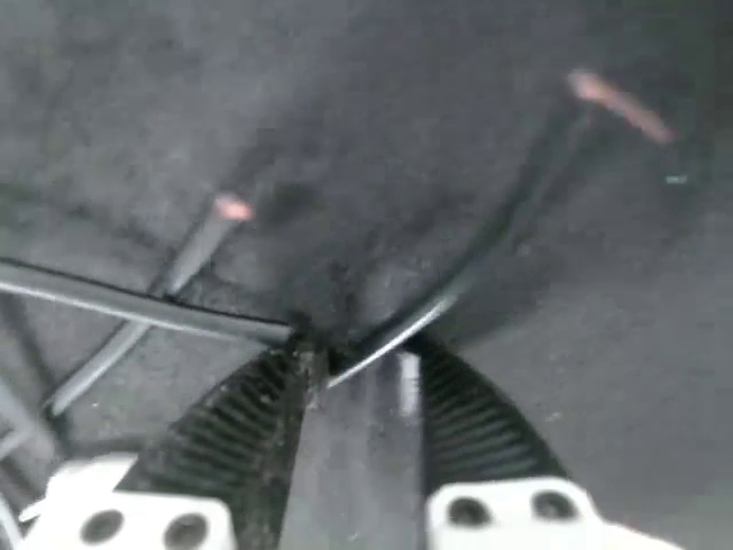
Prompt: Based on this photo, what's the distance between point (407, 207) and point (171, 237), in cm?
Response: About 4.8 cm

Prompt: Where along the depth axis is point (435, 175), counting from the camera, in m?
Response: About 0.097 m

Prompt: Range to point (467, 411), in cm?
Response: About 9.9 cm

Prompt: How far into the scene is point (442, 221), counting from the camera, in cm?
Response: About 10.3 cm

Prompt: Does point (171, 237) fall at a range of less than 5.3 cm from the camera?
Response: No

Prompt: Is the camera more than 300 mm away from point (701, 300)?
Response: No

